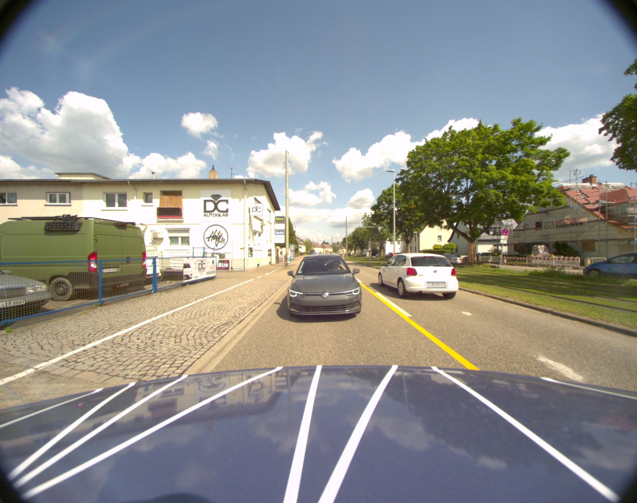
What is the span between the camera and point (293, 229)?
73.2m

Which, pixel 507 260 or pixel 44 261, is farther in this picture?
pixel 507 260

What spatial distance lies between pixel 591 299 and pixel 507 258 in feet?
78.6

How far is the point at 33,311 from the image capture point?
4.68 meters

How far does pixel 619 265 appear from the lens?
1157cm

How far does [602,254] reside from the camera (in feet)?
75.9

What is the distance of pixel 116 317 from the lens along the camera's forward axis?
5614 millimetres

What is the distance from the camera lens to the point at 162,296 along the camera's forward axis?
8214 mm

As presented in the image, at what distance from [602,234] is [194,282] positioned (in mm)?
37474

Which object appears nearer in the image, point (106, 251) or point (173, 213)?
point (106, 251)

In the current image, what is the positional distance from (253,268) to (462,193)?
25.2m

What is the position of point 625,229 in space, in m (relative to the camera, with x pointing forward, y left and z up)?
(21.41, -29.31, 2.33)

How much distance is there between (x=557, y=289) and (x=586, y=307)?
13.9ft

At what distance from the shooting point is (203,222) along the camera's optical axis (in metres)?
17.9

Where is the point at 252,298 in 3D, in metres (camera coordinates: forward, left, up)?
(8.16, 2.44, -1.61)

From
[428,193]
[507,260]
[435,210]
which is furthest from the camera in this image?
[507,260]

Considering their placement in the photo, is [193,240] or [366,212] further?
[366,212]

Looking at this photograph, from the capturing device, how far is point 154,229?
1789 cm

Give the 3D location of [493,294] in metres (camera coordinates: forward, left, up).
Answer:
(8.32, -6.46, -1.52)

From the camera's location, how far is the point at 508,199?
1848 cm

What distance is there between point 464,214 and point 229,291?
23.0 meters

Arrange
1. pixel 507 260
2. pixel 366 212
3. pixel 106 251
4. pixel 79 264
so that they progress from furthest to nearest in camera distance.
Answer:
pixel 366 212, pixel 507 260, pixel 106 251, pixel 79 264

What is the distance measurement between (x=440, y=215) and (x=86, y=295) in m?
27.1
